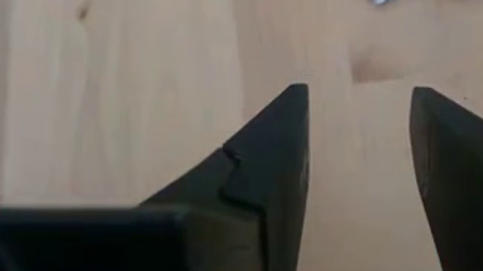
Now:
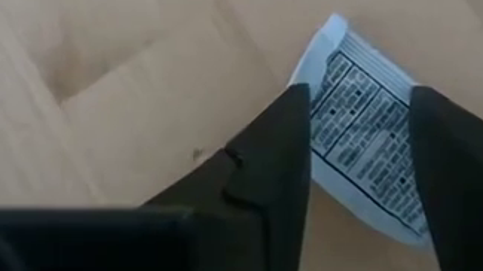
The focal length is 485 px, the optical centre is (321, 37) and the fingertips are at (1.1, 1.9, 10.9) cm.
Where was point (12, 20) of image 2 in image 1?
[346, 30]
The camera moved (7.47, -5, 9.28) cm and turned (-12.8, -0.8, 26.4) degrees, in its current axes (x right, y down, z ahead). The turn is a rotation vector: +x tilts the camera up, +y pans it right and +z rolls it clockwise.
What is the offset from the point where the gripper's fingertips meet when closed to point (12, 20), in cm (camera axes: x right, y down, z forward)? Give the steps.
Same point in image 1: (346, 30)
Lens distortion: small
With the camera's turn undone = (346, 30) rotated by (12.8, 0.8, -26.4) degrees = (322, -89)
Parallax in x = 322 - 12 = 310 px
Pixels from centre = 322 - 321 = 1 px
Depth = (focal length · move right - pixels from centre · move ahead) / parallax = (485 · 7.47 - 1 · 9.28) / 310 = (3622.95 - 9.28) / 310 = 3613.67 / 310 = 11.7 cm
Right of the camera = (x - centre x) · depth / focal length = (12 - 321) · 11.7 / 485 = -7.5 cm
Down from the camera = (y - centre y) · depth / focal length = (20 - 37) · 11.7 / 485 = -0.4 cm
From the fingertips = (right, down, depth) - fingertips = (-7.5, -0.4, 11.7) - (1.1, 1.9, 10.9) = (-8.6, -2.3, 0.8) cm
Between the fingers? no
